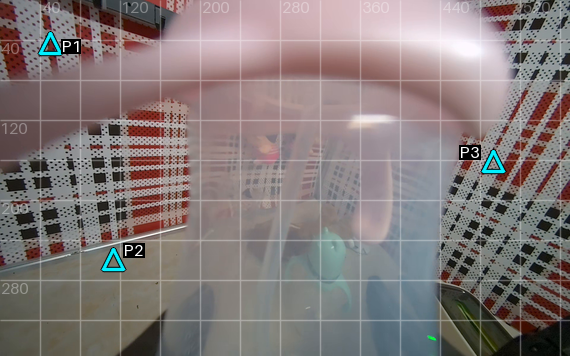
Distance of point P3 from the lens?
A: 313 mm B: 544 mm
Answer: B
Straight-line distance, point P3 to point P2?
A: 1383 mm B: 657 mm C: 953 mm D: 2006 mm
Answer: C
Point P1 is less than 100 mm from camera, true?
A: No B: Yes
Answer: A
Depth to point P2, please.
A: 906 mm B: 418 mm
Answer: B
